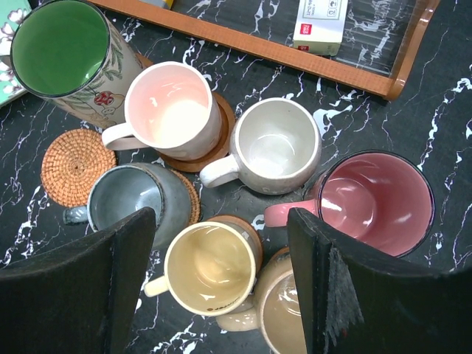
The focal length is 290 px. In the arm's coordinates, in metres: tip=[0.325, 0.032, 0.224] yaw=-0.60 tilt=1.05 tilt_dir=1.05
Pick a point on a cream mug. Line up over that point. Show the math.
Cream mug: pixel (172, 117)
Spot straight below the gripper: (248, 220)
Error right in the image ≈ -0.084 m
Error up in the image ≈ 0.119 m
Image right, in the arm's axes = (cos(yaw), sin(yaw)) = (cos(-0.60), sin(-0.60)) = (0.825, -0.565)
Image up, in the arm's axes = (-sin(yaw), cos(yaw)) = (0.565, 0.825)
Move = error right × image right + error up × image up = -0.084 × (0.825, -0.565) + 0.119 × (0.565, 0.825) = (-0.002, 0.146) m
Goal = tip + move = (0.325, 0.032) + (-0.002, 0.146) = (0.323, 0.178) m
Length of the move = √((-0.002)² + 0.146²) = 0.146 m
Lined up already (within 0.02 m)? 0.146 ≥ 0.02, so no
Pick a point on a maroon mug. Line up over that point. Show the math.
Maroon mug: pixel (374, 197)
Spot straight below the gripper: (248, 220)
Error right in the image ≈ 0.140 m
Error up in the image ≈ 0.023 m
Image right, in the arm's axes = (cos(yaw), sin(yaw)) = (cos(-0.60), sin(-0.60)) = (0.825, -0.565)
Image up, in the arm's axes = (-sin(yaw), cos(yaw)) = (0.565, 0.825)
Move = error right × image right + error up × image up = 0.140 × (0.825, -0.565) + 0.023 × (0.565, 0.825) = (0.128, -0.060) m
Goal = tip + move = (0.325, 0.032) + (0.128, -0.060) = (0.453, -0.028) m
Length of the move = √(0.128² + (-0.060)²) = 0.141 m
Lined up already (within 0.02 m)? 0.141 ≥ 0.02, so no
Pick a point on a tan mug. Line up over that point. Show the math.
Tan mug: pixel (273, 313)
Spot straight below the gripper: (248, 220)
Error right in the image ≈ 0.027 m
Error up in the image ≈ -0.095 m
Image right, in the arm's axes = (cos(yaw), sin(yaw)) = (cos(-0.60), sin(-0.60)) = (0.825, -0.565)
Image up, in the arm's axes = (-sin(yaw), cos(yaw)) = (0.565, 0.825)
Move = error right × image right + error up × image up = 0.027 × (0.825, -0.565) + (-0.095) × (0.565, 0.825) = (-0.031, -0.094) m
Goal = tip + move = (0.325, 0.032) + (-0.031, -0.094) = (0.294, -0.062) m
Length of the move = √((-0.031)² + (-0.094)²) = 0.099 m
Lined up already (within 0.02 m)? 0.099 ≥ 0.02, so no
